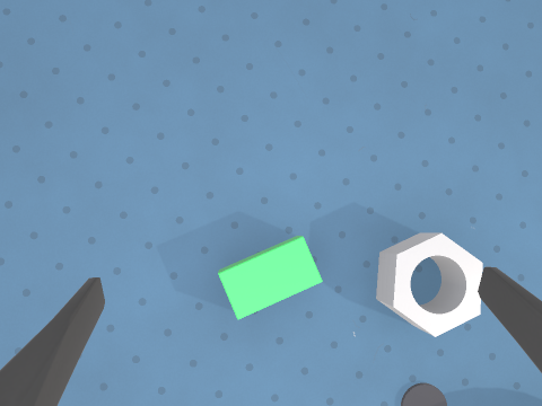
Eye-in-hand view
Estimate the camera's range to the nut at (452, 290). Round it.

roughly 18 cm

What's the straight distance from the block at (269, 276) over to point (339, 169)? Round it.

roughly 6 cm

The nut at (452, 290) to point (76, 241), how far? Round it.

roughly 17 cm

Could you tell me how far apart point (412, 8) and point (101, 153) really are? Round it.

roughly 17 cm

